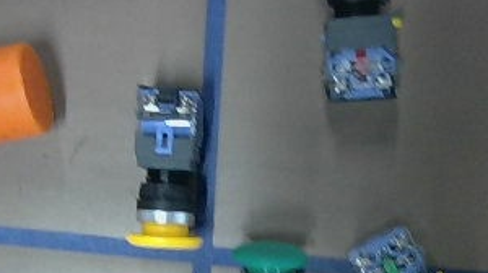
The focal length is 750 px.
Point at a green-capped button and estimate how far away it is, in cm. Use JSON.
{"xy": [264, 260], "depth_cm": 36.8}
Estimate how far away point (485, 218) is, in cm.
40.2
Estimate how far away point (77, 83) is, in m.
0.402
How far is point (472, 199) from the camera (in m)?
0.401
